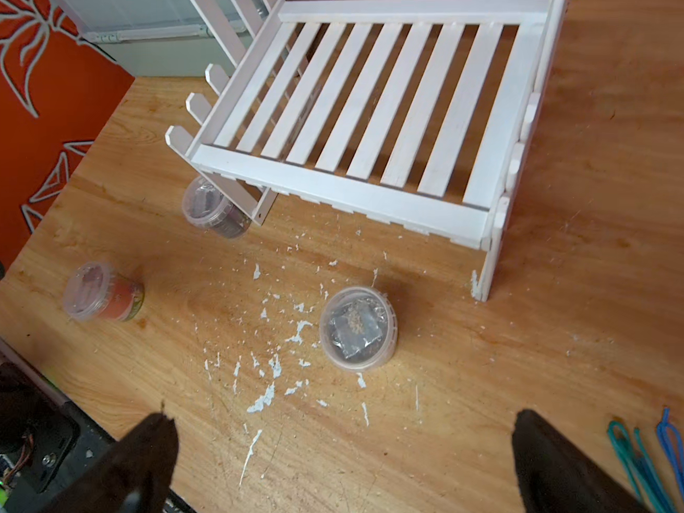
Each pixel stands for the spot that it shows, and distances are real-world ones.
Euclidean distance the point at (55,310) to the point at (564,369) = 0.665 meters.
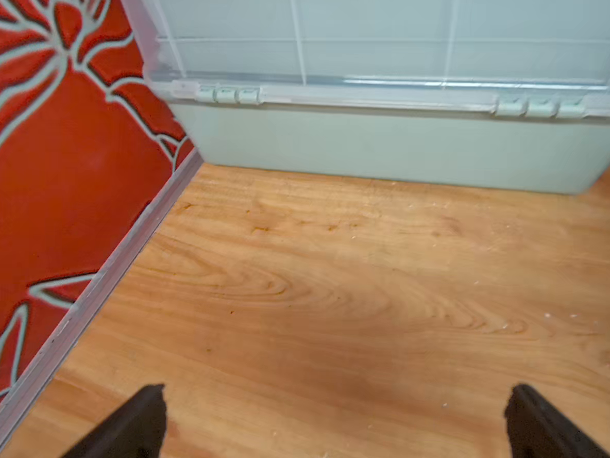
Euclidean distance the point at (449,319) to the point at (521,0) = 0.213 meters.
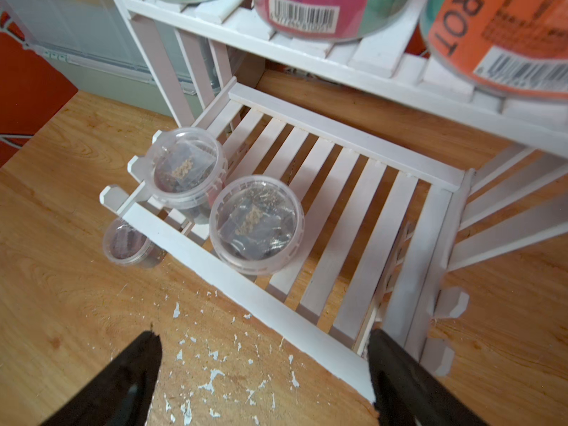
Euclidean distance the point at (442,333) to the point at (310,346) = 0.228 meters.
